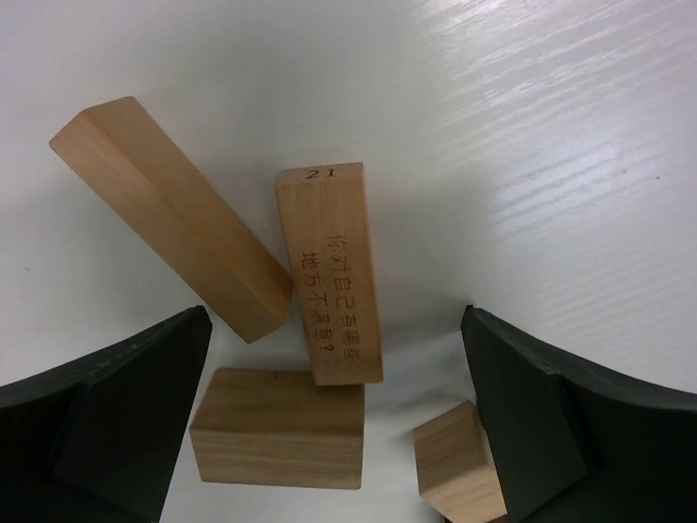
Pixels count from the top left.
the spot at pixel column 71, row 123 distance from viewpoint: 101 mm
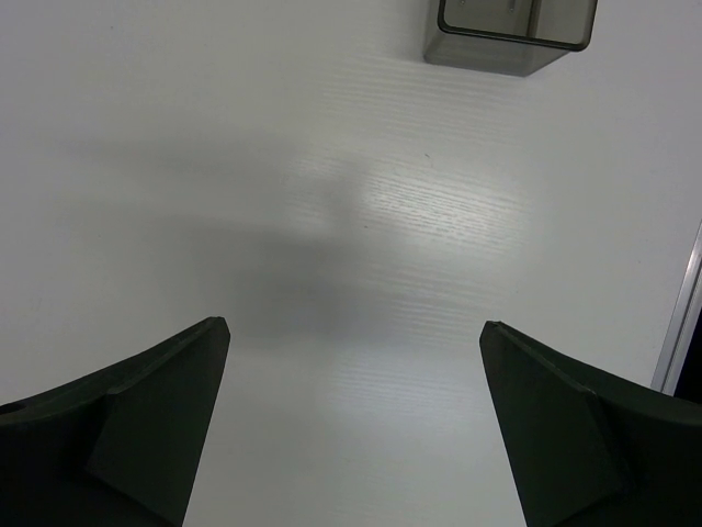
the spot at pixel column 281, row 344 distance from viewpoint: 308 mm
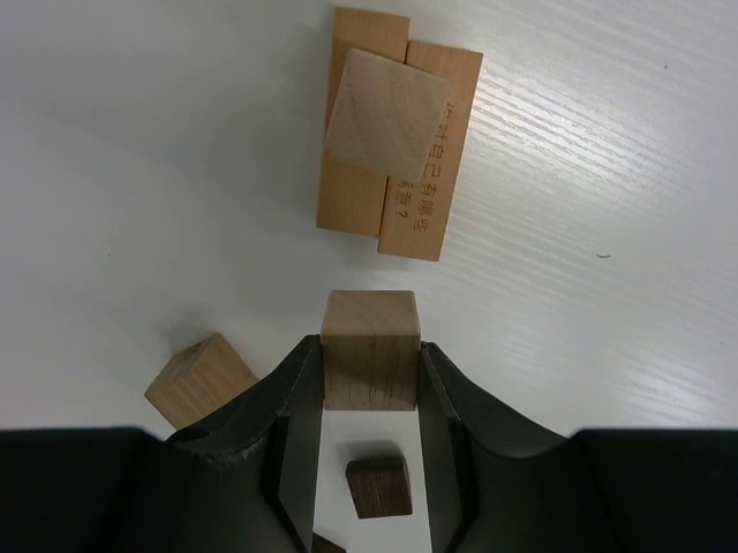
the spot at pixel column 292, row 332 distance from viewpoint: 211 mm
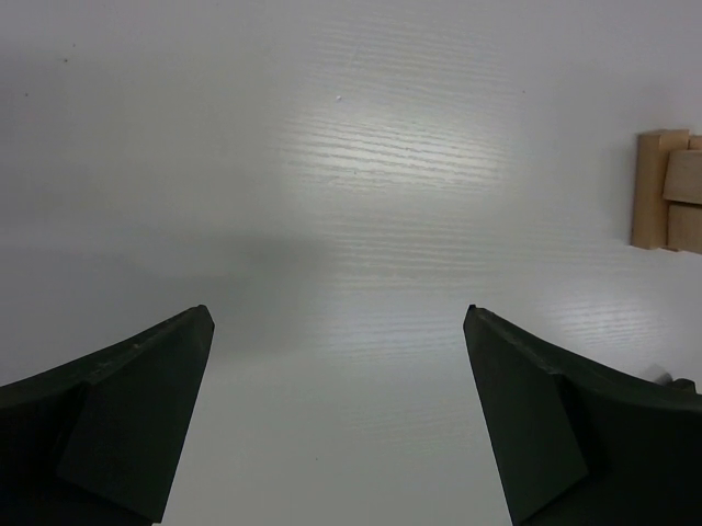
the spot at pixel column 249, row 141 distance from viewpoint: 205 mm
